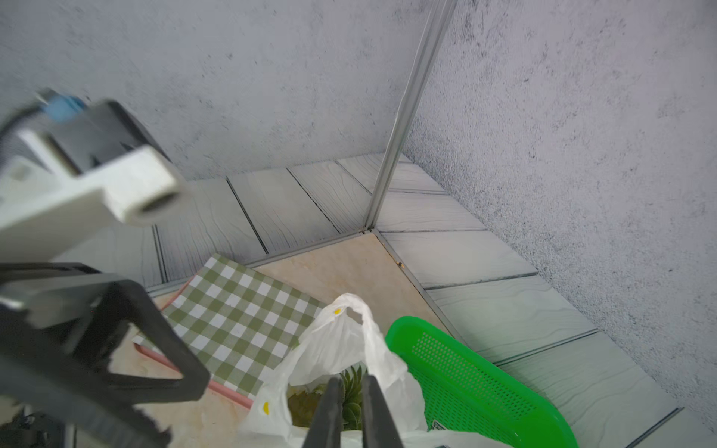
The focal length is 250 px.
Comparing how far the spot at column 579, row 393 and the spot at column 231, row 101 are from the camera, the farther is the spot at column 579, row 393.
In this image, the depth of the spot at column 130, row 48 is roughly 0.313 m.
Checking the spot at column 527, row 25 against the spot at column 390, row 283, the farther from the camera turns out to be the spot at column 390, row 283.
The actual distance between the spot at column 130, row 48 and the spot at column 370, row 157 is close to 0.475 m.
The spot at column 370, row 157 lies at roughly 0.662 m from the camera.
